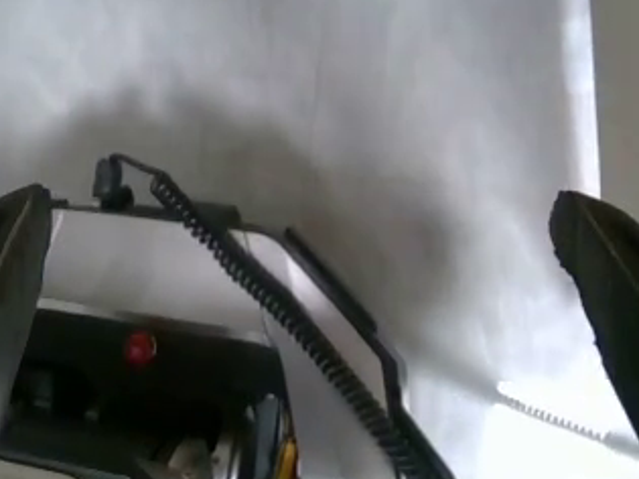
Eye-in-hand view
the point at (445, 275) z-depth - 79 centimeters
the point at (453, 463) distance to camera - 81 centimeters
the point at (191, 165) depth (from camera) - 83 centimeters
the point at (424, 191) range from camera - 78 centimeters
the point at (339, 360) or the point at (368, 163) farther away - the point at (368, 163)
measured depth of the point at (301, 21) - 78 centimeters
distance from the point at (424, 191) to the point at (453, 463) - 33 centimeters
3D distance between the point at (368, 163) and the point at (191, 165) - 22 centimeters
